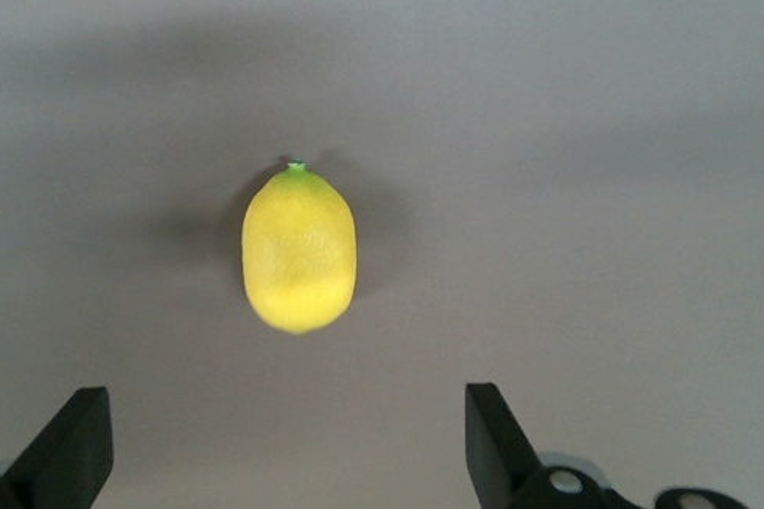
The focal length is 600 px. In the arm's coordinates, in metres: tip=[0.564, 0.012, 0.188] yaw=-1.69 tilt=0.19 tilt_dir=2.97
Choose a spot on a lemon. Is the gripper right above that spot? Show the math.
Lemon: at (299, 234)
Going straight down, the gripper lands at: (306, 214)
Gap right in the image ≈ -0.003 m
Gap up in the image ≈ -0.009 m
Image right, in the arm's axes = (cos(yaw), sin(yaw)) = (cos(-1.69), sin(-1.69)) = (-0.119, -0.993)
Image up, in the arm's axes = (-sin(yaw), cos(yaw)) = (0.993, -0.119)
Move = gap right × image right + gap up × image up = -0.003 × (-0.119, -0.993) + (-0.009) × (0.993, -0.119) = (-0.009, 0.004) m
Goal = tip + move = (0.564, 0.012) + (-0.009, 0.004) = (0.555, 0.016) m
Length of the move = √((-0.009)² + 0.004²) = 0.010 m
Lined up (within 0.02 m)? 0.010 < 0.02, so yes
